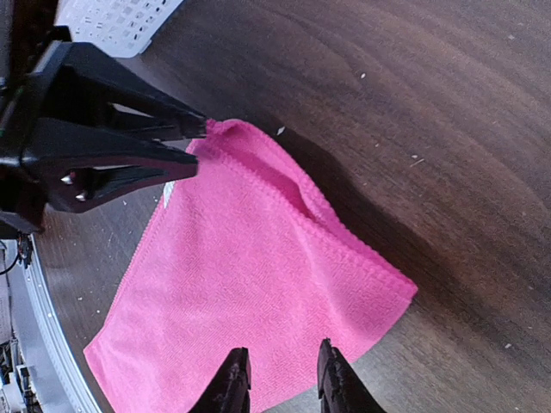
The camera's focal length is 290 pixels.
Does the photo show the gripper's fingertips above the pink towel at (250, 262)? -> no
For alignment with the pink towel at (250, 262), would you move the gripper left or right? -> left
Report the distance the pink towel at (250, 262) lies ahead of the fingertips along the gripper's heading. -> 0.06m
